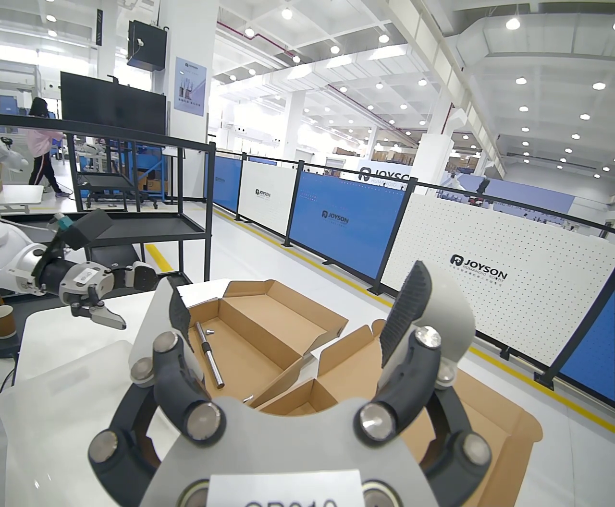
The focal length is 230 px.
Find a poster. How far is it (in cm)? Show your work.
Position in the image: (190, 76)
Edges: (188, 112), (191, 62)
Apparent span = √((191 - 188)² + (112 - 62)²) = 50 px
Real span ≈ 54.6 cm
Depth = focal length · real span / apparent span = 230 · 54.6 / 50 = 251.2 cm
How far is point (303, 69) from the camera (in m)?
4.350
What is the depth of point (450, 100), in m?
3.560
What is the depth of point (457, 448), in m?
0.061
